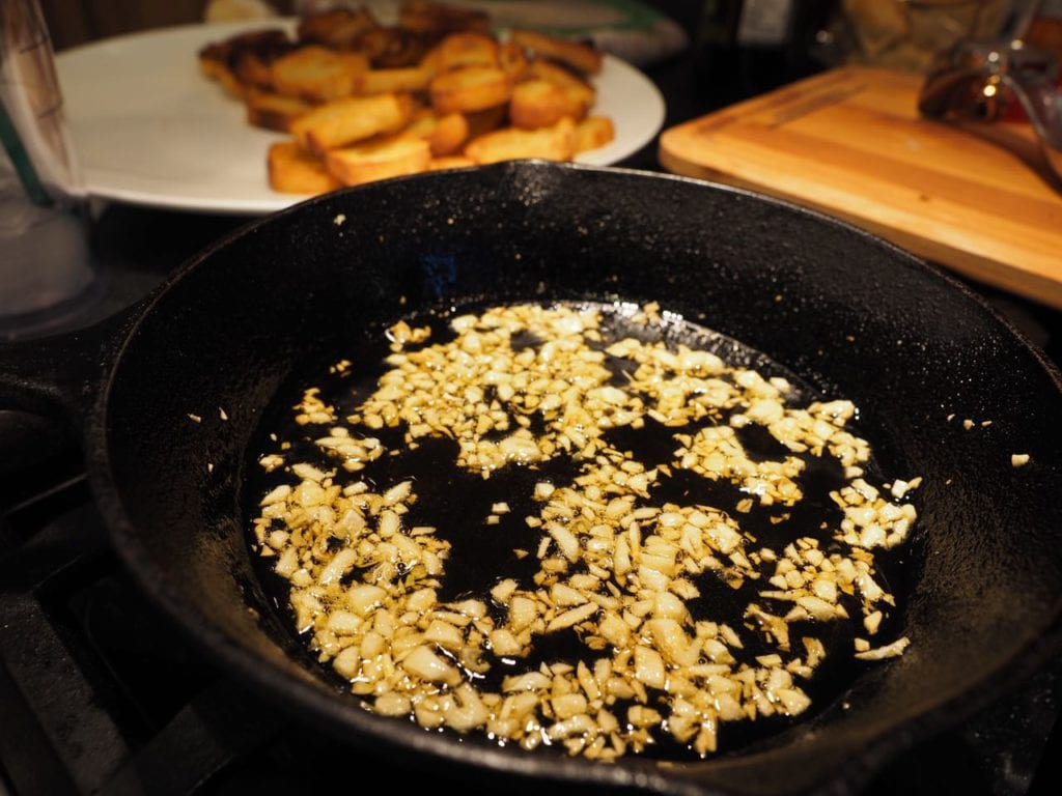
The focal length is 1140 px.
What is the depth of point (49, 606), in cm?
37.5
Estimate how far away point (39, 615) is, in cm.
36.9
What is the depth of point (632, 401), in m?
0.46
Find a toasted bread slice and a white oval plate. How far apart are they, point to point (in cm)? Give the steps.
Toasted bread slice: at (352, 120), depth ≈ 53.5 cm
White oval plate: at (210, 126), depth ≈ 60.2 cm
Difference across the image ≈ 8.7 cm
Depth difference = 60.2 - 53.5 = 6.7 cm
Distance = sqrt(difference across the image^2 + depth difference^2) = sqrt(8.7^2 + 6.7^2) = 11.0 cm
